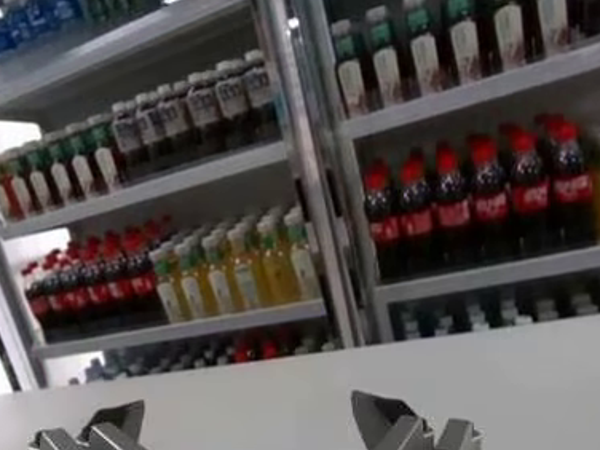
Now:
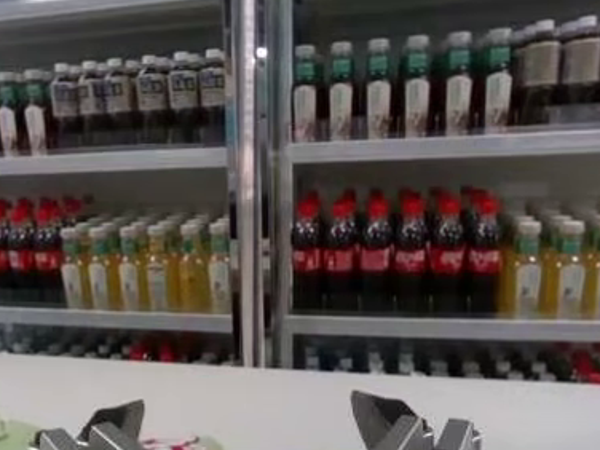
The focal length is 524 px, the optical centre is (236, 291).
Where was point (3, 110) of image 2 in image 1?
[77, 159]
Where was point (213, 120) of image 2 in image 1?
[265, 118]
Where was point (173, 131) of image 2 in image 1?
[231, 138]
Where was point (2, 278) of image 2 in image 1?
[107, 308]
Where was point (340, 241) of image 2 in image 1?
[415, 204]
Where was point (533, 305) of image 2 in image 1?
out of view
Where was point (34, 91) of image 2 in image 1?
[99, 134]
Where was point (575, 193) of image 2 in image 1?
out of view
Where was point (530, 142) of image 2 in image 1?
out of view
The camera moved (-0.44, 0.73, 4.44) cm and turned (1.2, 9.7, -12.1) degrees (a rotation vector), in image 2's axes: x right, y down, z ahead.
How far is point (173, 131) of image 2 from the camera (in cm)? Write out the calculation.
Match in image 1: (231, 138)
Lens distortion: small
With the camera's turn undone = (231, 138) rotated by (-1.2, -9.7, 12.1) degrees = (174, 141)
Shift in y = 141 − 131 = 10 px
Pixels from centre = 141 − 291 = -150 px
Depth = (focal length × move down − pixels from centre × move ahead) / shift = (524 × 0.73 − (-150) × 4.44) / 10 = (382.52 − (-666)) / 10 = 1048.52 / 10 = 104.9 cm
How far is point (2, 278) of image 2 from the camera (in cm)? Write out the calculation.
Match in image 1: (107, 308)
Lens distortion: small
With the camera's turn undone = (107, 308) rotated by (-1.2, -9.7, 12.1) degrees = (6, 281)
Shift in x = 6 − 2 = 4 px, too small to triangulate
Estimated depth ≈ 123.8 cm
